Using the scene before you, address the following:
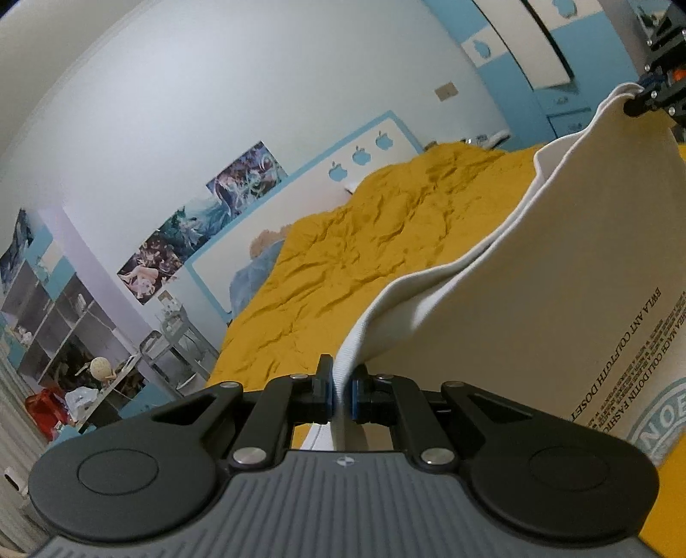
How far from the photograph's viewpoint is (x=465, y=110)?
1784 millimetres

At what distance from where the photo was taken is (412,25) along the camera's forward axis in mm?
1573

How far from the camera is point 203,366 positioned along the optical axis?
5.260 ft

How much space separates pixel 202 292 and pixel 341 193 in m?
1.005

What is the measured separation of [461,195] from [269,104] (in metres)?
1.266

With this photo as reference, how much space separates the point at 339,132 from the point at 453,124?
752mm

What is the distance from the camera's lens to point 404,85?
1686 mm

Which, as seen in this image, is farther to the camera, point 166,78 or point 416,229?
point 166,78

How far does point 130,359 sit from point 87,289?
1.622ft

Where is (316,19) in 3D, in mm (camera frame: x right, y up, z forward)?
(-172, 1673, 1480)

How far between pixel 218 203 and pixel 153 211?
42.0cm

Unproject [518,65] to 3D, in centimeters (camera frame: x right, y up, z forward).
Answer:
(104.8, 132.8, 137.0)

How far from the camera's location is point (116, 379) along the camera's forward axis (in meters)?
1.381

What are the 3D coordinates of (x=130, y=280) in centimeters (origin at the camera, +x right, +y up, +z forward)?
(-134.5, 4.7, 171.0)

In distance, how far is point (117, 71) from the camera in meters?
1.327

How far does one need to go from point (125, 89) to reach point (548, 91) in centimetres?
257.2

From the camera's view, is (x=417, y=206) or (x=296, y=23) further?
(x=296, y=23)

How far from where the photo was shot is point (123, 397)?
1.484 m

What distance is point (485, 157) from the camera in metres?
1.212

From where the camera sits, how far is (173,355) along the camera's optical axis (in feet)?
5.385

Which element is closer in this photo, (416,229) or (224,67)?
(416,229)

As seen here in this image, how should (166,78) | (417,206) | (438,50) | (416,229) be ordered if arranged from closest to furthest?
(416,229) → (417,206) → (166,78) → (438,50)

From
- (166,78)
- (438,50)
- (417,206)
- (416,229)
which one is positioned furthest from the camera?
(438,50)
